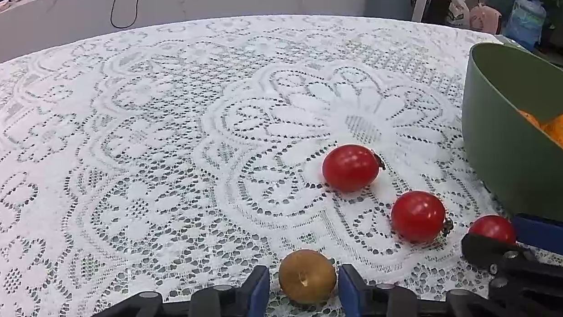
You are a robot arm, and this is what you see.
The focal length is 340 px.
Q: To set a block down between the small brown round fruit at [308, 277] and the smooth red tomato at [416, 213] in the image, which side of the small brown round fruit at [308, 277] should it go on, left or right? Return JSON.
A: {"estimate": "right"}
Q: Compared with the small brown round fruit at [308, 277], which side edge of the frame is the smooth red tomato at [416, 213] closer to, left or right? Return JSON.
A: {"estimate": "right"}
